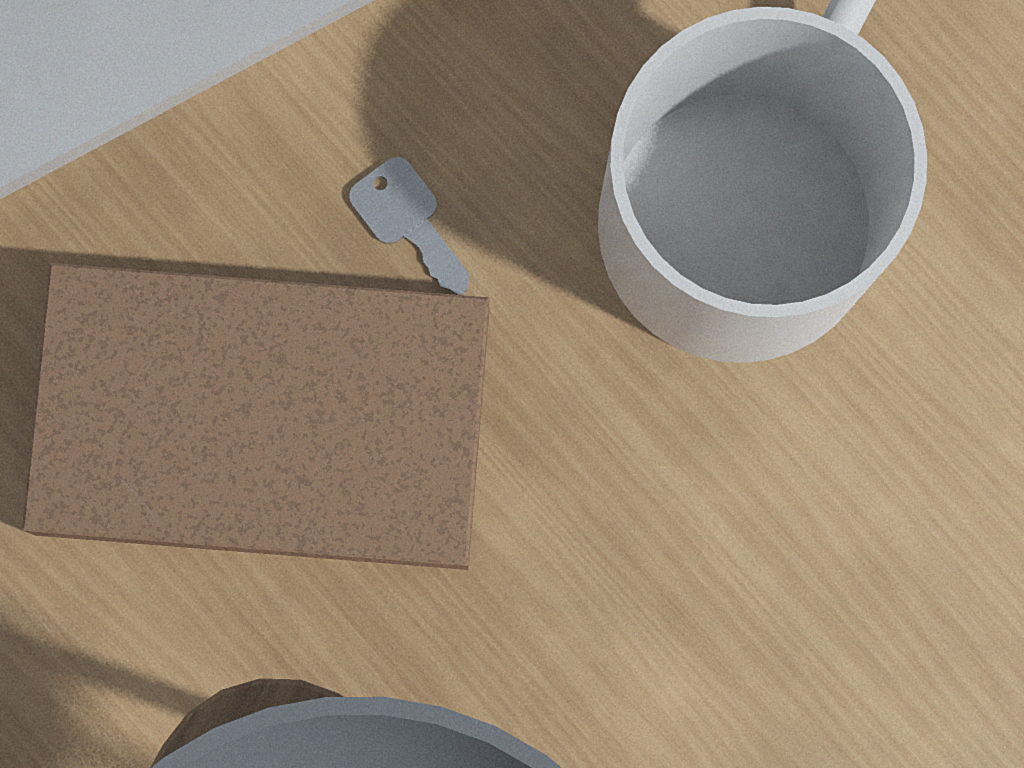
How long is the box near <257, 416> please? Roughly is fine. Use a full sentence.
Physically, the box near <257, 416> is about 117 millimetres in length.
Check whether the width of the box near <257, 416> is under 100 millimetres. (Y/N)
Y
